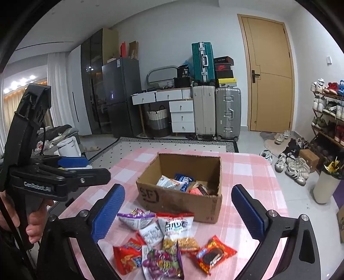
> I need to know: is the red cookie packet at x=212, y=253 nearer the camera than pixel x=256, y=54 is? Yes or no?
Yes
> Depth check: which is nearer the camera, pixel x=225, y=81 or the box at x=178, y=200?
box at x=178, y=200
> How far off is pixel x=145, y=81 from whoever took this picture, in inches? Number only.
97.3
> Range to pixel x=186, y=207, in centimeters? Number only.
30.0
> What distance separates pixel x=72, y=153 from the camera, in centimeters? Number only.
70.2
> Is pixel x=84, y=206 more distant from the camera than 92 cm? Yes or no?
No
